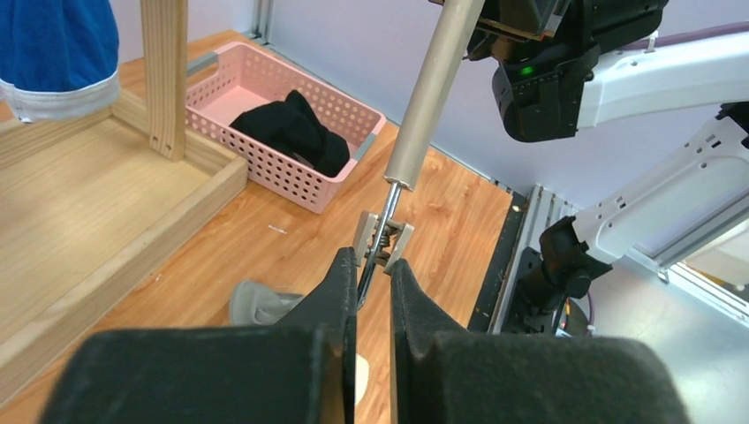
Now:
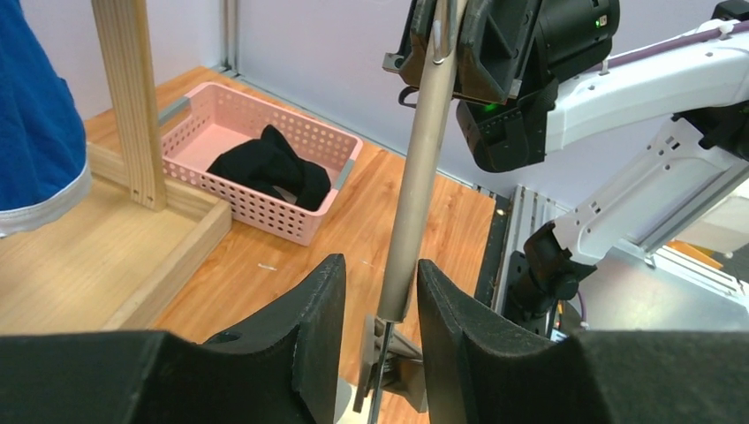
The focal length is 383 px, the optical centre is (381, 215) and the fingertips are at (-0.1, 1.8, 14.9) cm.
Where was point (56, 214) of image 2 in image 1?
[82, 110]
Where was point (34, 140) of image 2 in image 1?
[69, 24]
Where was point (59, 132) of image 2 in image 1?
[94, 26]
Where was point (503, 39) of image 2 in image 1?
out of view
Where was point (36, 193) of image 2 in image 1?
[66, 79]
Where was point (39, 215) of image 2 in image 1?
[65, 105]
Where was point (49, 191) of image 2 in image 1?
[79, 82]
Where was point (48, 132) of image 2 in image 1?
[83, 19]
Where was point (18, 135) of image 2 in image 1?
[56, 10]
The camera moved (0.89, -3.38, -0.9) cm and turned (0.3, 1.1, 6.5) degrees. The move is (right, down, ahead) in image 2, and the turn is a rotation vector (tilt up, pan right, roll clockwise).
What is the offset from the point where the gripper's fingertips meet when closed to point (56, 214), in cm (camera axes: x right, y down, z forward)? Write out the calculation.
Same point in image 1: (82, 110)
Lens distortion: small
Corrected for the turn = (82, 110) rotated by (-0.3, -1.1, -6.5) degrees = (60, 146)
Shift in y = 146 − 214 = -68 px
Pixels from centre = 146 − 215 = -69 px
Depth = (focal length × move down − pixels from centre × move ahead) ÷ shift = (383 × (-3.38) − (-69) × (-0.9)) ÷ (-68) = (-1294.54 − 62.1) ÷ (-68) = -1356.64 ÷ (-68) = 20.0 cm
Right of the camera ≈ -17.3 cm
Down from the camera ≈ -0.1 cm
Offset = (right, down, depth) − fingertips = (-17.3, -0.1, 20.0) − (-0.1, 1.8, 14.9) = (-17.2, -1.9, 5.1) cm
Between the fingers? no
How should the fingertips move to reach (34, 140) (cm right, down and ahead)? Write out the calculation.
Same point in image 1: (69, 24)
Lens distortion: small
Corrected for the turn = (69, 24) rotated by (-0.3, -1.1, -6.5) degrees = (37, 61)
Shift in y = 61 − 140 = -79 px
Pixels from centre = 61 − 215 = -154 px
Depth = (focal length × move down − pixels from centre × move ahead) ÷ shift = (383 × (-3.38) − (-154) × (-0.9)) ÷ (-79) = (-1294.54 − 138.6) ÷ (-79) = -1433.14 ÷ (-79) = 18.1 cm
Right of the camera ≈ -16.7 cm
Down from the camera ≈ -3.6 cm
Offset = (right, down, depth) − fingertips = (-16.7, -3.6, 18.1) − (-0.1, 1.8, 14.9) = (-16.6, -5.4, 3.2) cm
Between the fingers? no
